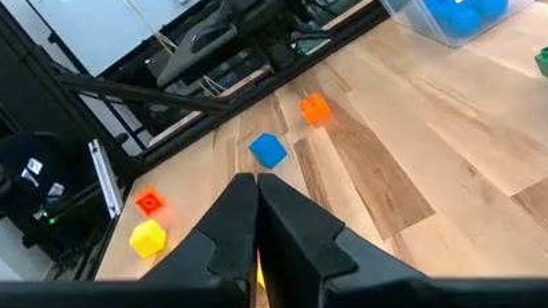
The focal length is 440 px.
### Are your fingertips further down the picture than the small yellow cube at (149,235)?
no

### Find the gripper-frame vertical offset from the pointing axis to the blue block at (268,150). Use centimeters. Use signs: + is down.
17.0

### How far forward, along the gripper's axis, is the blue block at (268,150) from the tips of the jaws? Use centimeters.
39.0

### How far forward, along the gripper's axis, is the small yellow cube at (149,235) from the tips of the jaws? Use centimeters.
34.0

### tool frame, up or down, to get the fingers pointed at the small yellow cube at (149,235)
down

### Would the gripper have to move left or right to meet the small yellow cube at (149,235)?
left

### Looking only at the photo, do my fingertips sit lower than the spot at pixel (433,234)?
no

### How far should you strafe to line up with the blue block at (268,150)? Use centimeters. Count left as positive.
-4.9

